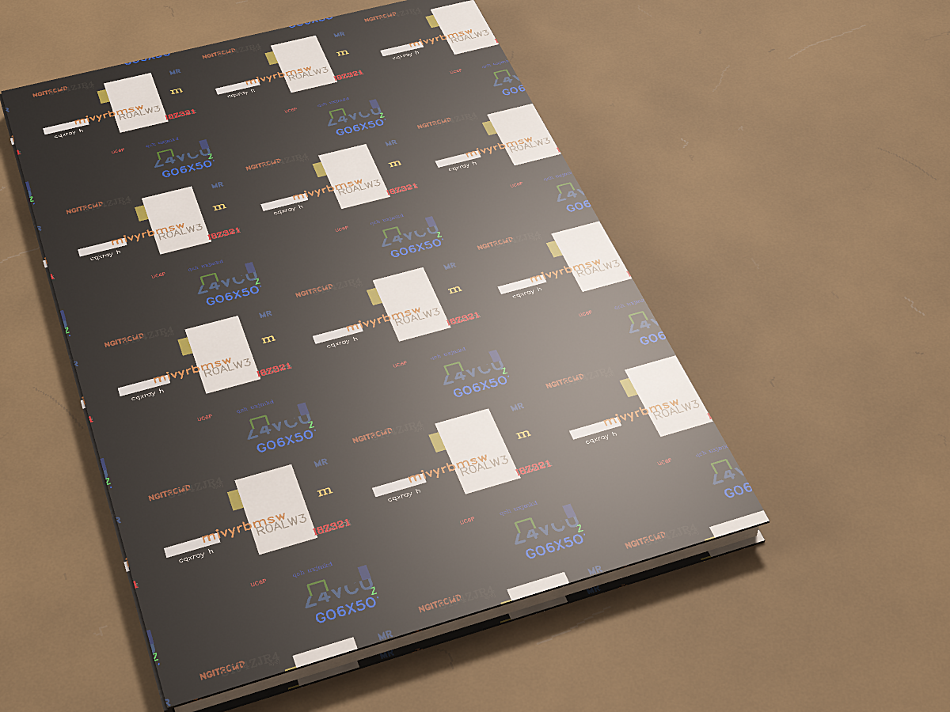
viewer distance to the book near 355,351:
48.0 centimeters.
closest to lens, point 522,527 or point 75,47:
Point 522,527.
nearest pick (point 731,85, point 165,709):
Point 165,709.
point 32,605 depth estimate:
43.8 centimeters.
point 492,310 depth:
49.0 centimeters.
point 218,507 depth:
44.5 centimeters.
